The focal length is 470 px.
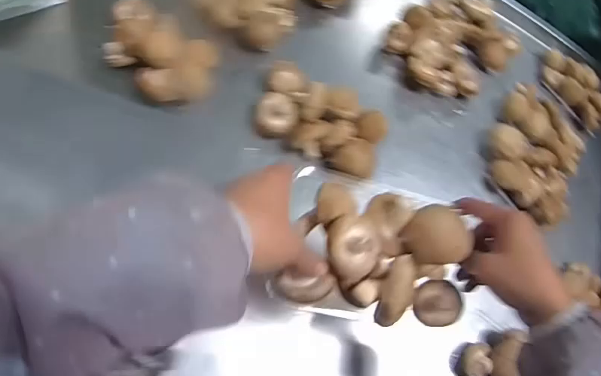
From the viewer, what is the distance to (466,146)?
0.682 metres

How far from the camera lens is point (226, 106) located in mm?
599

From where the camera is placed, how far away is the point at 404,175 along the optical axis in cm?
64.5

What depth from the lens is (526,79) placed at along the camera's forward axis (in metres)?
0.747

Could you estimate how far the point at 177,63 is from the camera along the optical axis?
55.2 cm

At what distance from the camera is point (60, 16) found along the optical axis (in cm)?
60.0

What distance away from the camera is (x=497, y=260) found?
34.2cm

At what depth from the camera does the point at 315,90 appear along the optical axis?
0.592 m

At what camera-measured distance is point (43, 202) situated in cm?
35.4
